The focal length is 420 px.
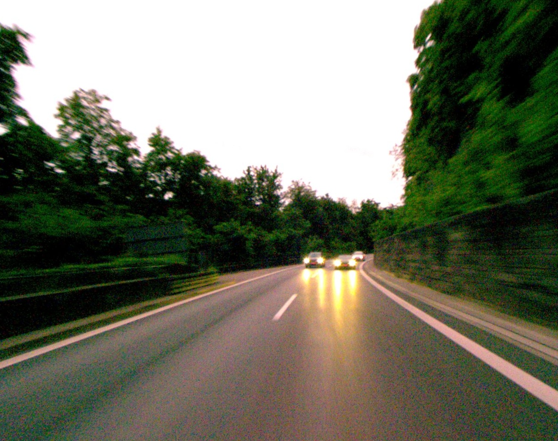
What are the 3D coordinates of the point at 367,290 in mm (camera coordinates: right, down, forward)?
(3765, 2978, 17291)

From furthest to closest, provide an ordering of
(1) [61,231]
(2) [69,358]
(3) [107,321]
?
(1) [61,231]
(3) [107,321]
(2) [69,358]

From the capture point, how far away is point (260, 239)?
66.6 m

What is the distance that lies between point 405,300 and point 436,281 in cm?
190

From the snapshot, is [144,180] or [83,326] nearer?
[83,326]

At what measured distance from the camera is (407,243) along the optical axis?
21090 millimetres

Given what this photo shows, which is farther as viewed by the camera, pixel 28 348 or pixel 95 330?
pixel 95 330

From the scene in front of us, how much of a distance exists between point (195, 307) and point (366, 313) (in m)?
5.55

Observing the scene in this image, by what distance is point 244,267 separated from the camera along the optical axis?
169 ft

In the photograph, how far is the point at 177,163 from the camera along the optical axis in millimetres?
67868

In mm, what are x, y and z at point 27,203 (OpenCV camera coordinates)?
(-16511, -984, 29231)

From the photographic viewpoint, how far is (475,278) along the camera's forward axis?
10.8 m

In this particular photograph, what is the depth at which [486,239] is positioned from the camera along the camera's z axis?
33.3 ft

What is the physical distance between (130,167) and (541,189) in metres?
51.9

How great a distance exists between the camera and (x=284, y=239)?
7247 cm

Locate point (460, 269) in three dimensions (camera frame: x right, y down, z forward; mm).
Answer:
(5433, 1478, 12095)

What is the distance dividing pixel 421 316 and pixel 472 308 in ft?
5.64

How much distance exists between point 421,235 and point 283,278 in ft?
37.3

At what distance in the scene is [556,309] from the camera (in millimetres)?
6835

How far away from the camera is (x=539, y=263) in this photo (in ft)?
24.7

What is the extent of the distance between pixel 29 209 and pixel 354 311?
22650 millimetres

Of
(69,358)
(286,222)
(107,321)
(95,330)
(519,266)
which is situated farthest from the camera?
(286,222)
